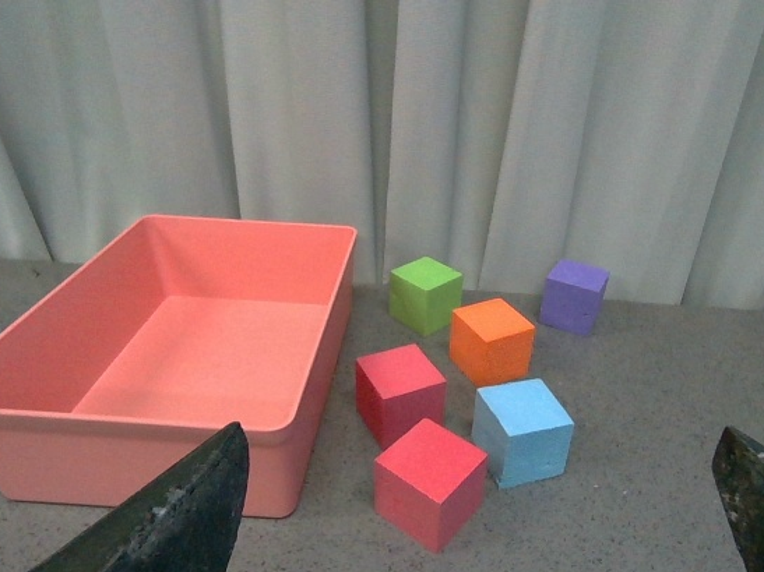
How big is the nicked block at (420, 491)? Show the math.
Real size ≈ 7.8 cm
Endpoints: (397, 525), (460, 438)
Size in pixels = √((460 − 397)² + (525 − 438)²) = 107 px
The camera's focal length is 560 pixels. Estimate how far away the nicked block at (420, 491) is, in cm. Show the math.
Depth = focal length × real size ÷ size in pixels = 560 × 7.8 ÷ 107 = 40.8 cm
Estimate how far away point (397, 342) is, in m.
0.625
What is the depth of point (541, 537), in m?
0.411
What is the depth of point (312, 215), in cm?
68.1
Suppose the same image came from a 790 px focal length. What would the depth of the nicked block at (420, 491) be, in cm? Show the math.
Depth = focal length × real size ÷ size in pixels = 790 × 7.8 ÷ 107 = 57.6 cm
